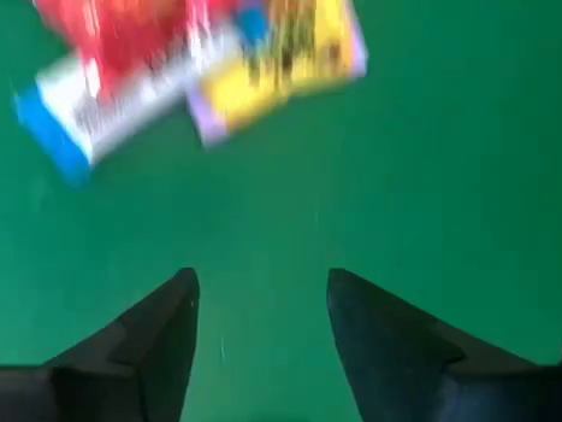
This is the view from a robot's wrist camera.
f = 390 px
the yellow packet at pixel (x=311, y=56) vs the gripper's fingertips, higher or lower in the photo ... Higher
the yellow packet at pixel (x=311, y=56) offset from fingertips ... Right by 2.2 centimetres; up by 6.4 centimetres; forward by 7.6 centimetres
